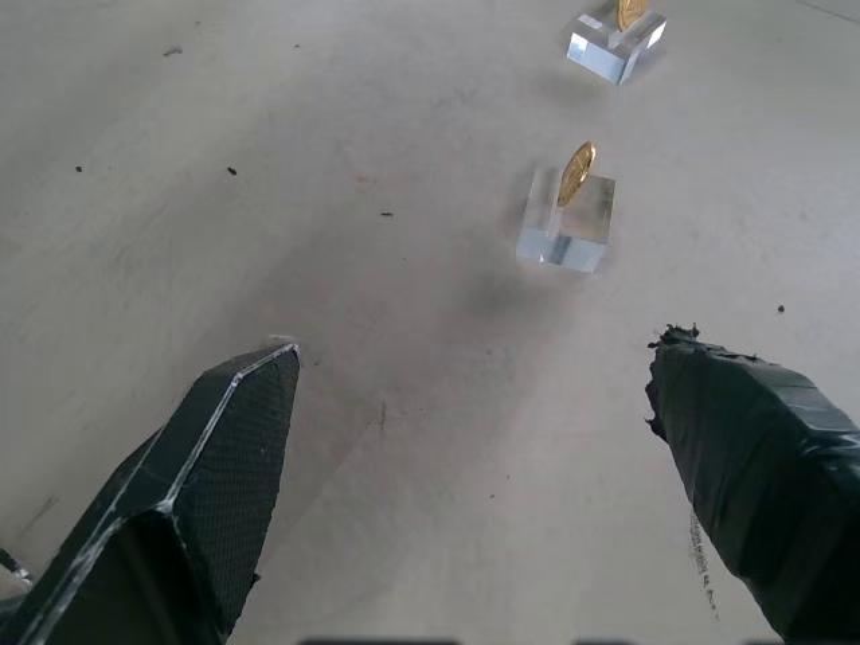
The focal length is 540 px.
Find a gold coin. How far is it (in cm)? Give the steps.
Pixel: (574, 175)
Opposite edges: (559, 206), (591, 142)
Apparent size = sqrt((591 - 559)^2 + (206 - 142)^2) = 72 px
True size ≈ 2.5 cm
Distance = focal length * true size / apparent size = 540 * 2.5 / 72 = 18.8 cm
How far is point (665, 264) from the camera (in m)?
0.20
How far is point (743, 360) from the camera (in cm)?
7.9
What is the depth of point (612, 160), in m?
0.22
